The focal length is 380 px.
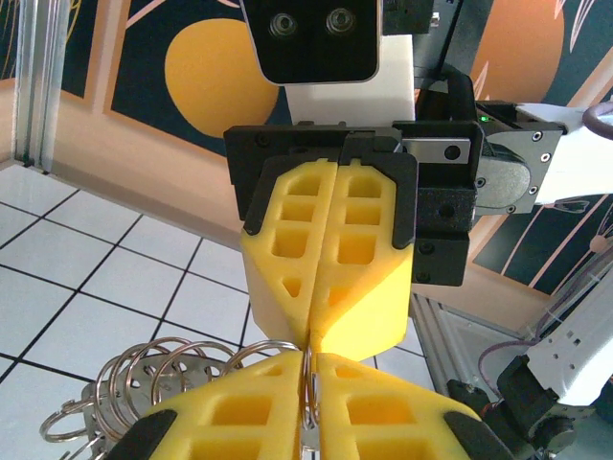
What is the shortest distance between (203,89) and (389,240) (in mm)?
565

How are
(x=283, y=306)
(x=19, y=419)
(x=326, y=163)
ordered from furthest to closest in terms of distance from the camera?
(x=19, y=419) → (x=326, y=163) → (x=283, y=306)

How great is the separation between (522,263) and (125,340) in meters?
0.702

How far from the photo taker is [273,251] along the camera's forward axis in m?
0.109

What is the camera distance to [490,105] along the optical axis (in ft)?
0.855

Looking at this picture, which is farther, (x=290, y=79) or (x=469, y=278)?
(x=469, y=278)

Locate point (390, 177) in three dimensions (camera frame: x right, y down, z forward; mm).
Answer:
(27, -17, 121)

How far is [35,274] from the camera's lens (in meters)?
0.426

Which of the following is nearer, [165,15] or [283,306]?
[283,306]

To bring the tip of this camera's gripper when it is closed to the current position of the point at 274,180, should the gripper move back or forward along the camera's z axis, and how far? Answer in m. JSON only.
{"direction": "forward", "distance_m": 0.033}

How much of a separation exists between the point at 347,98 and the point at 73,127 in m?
0.624

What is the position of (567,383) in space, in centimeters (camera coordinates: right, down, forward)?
(28.0, 16.2, 40.0)

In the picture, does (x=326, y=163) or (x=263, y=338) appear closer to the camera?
(x=326, y=163)

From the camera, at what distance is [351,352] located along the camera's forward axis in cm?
10.0

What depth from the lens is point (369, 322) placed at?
100 mm

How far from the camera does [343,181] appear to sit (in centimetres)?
12.2

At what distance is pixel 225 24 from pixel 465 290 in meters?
0.649

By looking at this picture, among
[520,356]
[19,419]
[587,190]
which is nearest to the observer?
[587,190]

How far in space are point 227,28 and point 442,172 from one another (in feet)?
1.664

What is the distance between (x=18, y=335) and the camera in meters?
0.363

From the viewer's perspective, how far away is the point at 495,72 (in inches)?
22.32

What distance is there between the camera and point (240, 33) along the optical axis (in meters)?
0.550

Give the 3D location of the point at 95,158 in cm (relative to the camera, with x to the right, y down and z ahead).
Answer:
(-35.8, -12.6, 64.3)

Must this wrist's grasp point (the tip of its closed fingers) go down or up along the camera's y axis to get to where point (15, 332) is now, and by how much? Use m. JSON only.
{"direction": "down", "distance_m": 0.063}

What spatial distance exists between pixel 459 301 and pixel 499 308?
0.090 m

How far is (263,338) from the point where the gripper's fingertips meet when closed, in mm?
422

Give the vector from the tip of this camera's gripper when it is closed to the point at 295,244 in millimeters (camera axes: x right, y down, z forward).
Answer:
(-4, -30, 19)
